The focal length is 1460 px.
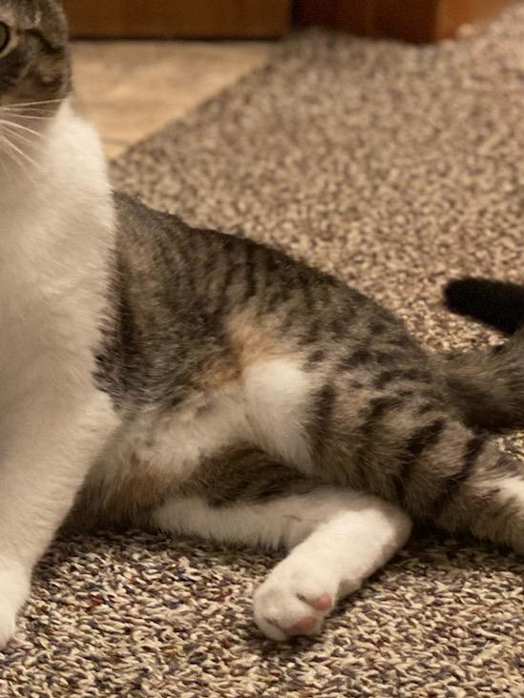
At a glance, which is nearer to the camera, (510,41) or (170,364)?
(170,364)

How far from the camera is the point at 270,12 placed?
3.36m

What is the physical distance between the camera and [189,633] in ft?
4.74

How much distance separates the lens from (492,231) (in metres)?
2.36

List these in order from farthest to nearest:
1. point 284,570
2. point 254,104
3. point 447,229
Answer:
point 254,104 > point 447,229 > point 284,570

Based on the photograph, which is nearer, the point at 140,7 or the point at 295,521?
the point at 295,521

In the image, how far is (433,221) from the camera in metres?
2.39

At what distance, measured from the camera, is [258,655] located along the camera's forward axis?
1.42 metres

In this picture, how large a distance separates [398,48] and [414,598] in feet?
6.72

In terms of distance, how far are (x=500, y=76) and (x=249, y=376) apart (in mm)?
1738

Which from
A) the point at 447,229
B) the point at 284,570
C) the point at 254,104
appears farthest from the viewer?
the point at 254,104

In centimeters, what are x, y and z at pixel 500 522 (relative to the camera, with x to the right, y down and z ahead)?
(25, 18, 153)

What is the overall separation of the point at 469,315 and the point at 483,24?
181cm

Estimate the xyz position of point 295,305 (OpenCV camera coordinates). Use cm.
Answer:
(4, -5, 165)

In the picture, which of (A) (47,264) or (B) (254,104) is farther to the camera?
(B) (254,104)

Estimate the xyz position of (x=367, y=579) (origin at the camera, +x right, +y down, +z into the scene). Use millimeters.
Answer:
(109, 237, 1528)

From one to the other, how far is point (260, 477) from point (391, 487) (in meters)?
0.14

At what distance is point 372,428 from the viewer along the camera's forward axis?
1.54 metres

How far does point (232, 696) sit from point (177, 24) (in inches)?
88.7

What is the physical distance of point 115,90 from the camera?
3.00 m

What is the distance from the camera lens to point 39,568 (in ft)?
5.05

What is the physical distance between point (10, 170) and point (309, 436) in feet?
1.39

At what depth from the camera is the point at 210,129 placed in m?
2.80
